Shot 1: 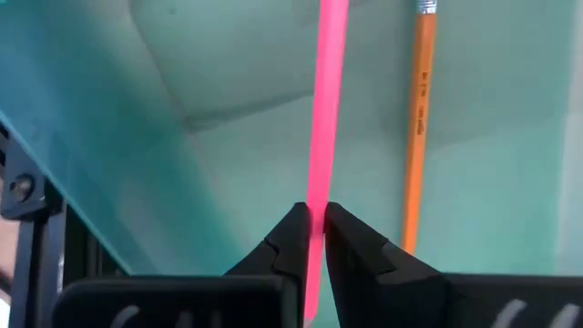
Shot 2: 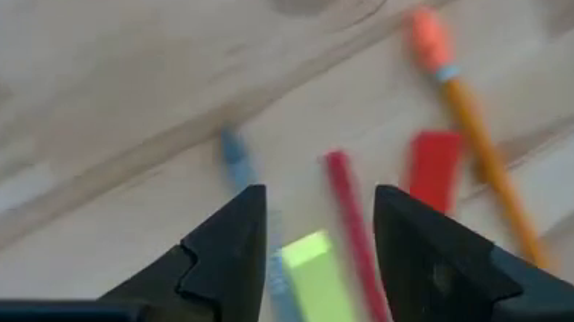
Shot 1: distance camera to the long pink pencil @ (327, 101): 8.8 cm
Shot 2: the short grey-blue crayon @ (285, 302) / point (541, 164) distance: 14.1 cm
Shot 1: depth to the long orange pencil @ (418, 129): 13.4 cm
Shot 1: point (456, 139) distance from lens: 13.8 cm
